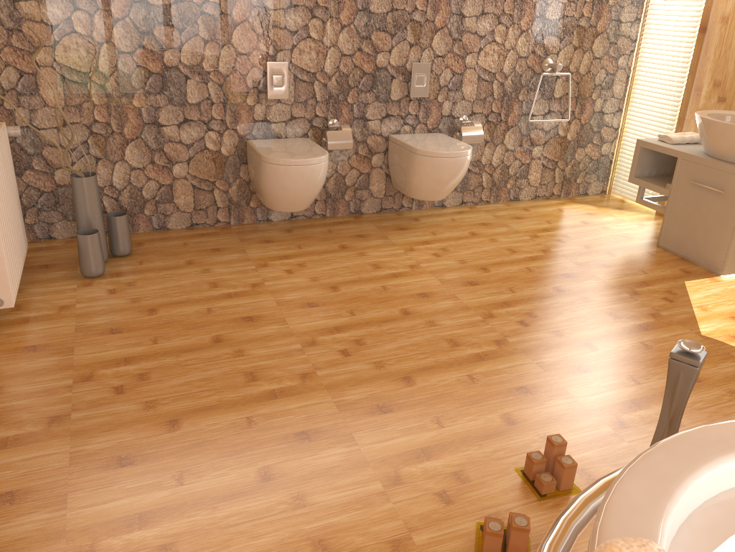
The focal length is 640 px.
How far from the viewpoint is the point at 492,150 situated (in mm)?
4242

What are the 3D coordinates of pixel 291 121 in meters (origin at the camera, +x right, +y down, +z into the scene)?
(-0.44, -0.89, 3.67)

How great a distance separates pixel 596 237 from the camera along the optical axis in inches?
153

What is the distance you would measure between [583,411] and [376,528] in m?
0.92

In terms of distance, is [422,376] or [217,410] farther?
[422,376]

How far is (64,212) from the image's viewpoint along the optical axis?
3.40 metres

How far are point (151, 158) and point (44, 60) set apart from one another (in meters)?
0.68

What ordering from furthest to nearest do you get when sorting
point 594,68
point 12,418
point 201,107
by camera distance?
1. point 594,68
2. point 201,107
3. point 12,418

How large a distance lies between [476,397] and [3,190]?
6.69 ft

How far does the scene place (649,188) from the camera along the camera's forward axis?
3.78 meters

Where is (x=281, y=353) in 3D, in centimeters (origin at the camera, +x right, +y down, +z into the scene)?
(-33, 30, 248)

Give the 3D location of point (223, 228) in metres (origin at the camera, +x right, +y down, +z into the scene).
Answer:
(-0.85, -0.28, 3.75)

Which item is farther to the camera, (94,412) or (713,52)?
(713,52)

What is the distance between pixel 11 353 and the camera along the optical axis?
2397mm

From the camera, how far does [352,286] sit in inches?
121

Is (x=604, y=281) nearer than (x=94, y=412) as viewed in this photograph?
No

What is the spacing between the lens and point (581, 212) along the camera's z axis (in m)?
4.34

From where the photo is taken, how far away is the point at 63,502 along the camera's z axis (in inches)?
67.7

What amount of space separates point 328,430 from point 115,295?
1.37m

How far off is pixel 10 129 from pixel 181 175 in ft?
2.92

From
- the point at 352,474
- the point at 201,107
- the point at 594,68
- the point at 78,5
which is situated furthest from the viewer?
the point at 594,68

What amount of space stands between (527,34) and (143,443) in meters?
3.35

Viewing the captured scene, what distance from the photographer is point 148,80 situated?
130 inches
